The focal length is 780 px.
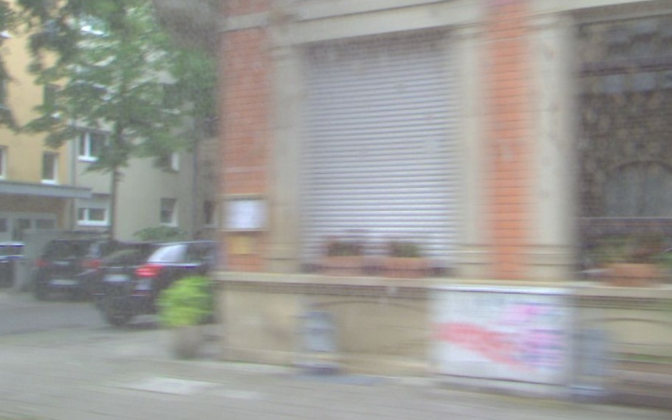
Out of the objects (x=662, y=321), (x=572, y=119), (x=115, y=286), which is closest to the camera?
(x=662, y=321)

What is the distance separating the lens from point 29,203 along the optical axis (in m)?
32.4

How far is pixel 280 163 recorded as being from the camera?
852cm

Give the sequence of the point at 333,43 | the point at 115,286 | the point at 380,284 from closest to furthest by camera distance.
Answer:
the point at 380,284
the point at 333,43
the point at 115,286

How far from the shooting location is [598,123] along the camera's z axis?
53.7 feet

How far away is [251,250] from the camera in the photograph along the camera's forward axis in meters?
8.72

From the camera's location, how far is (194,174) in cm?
4140

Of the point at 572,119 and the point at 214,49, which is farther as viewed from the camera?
the point at 214,49

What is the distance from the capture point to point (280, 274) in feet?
27.7

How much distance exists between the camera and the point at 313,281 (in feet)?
26.9

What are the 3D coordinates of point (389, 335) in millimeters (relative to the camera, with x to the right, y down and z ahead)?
(549, 1221, 7864)

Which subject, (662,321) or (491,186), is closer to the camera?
(662,321)

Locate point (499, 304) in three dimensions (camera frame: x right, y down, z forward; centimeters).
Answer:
(146, 81, 690)

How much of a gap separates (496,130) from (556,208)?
92 cm

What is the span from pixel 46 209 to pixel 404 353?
1119 inches

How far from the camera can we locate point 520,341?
22.2 ft

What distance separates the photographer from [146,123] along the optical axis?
72.1ft

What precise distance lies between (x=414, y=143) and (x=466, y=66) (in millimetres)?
958

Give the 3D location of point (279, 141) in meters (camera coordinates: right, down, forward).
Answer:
(-0.60, -0.72, 8.53)

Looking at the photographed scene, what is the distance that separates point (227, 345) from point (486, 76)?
4027 millimetres

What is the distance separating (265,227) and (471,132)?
2.53 meters

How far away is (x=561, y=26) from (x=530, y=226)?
1.79 meters

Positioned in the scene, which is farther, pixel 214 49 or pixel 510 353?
pixel 214 49
